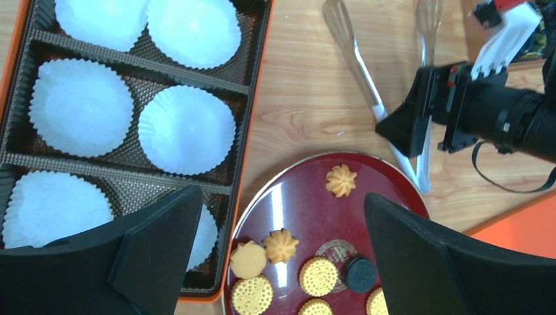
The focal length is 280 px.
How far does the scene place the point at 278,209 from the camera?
0.344 meters

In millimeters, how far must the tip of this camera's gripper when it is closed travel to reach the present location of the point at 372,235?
49

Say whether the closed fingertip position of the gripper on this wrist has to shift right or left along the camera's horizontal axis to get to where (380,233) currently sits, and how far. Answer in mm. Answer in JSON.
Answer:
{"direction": "right", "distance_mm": 44}

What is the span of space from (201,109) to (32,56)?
145mm

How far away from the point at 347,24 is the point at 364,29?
2.7cm

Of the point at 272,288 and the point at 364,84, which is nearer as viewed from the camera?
the point at 272,288

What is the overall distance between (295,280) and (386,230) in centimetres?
26.4

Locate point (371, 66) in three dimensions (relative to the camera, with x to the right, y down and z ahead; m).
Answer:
(0.123, -0.131, 0.394)

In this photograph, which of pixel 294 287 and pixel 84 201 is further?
pixel 294 287

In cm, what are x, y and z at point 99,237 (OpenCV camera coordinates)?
(-5.2, 2.2, 7.9)

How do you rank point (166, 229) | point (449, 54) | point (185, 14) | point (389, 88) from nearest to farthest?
1. point (166, 229)
2. point (185, 14)
3. point (389, 88)
4. point (449, 54)

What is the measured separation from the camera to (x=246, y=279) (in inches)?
12.62

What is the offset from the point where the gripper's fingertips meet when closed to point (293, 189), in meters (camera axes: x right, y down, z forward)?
(0.014, 0.018, 0.201)

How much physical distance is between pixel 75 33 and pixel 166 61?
0.082 meters

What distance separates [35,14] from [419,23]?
461 mm

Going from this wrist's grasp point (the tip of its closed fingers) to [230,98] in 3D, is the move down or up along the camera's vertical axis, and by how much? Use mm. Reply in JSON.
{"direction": "up", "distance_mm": 85}

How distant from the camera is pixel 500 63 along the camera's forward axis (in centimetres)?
27.6

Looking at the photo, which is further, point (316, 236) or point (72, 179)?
point (316, 236)

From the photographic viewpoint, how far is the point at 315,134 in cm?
36.6

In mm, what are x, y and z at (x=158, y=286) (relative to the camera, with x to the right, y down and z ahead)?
(-45, 45, 101)

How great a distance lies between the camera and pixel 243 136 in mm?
288

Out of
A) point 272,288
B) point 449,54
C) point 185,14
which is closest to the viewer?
point 185,14

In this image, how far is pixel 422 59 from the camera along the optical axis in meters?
0.423

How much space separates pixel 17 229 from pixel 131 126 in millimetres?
131

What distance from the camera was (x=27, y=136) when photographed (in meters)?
0.247

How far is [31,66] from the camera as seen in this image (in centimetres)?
23.7

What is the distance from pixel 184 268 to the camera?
0.423 ft
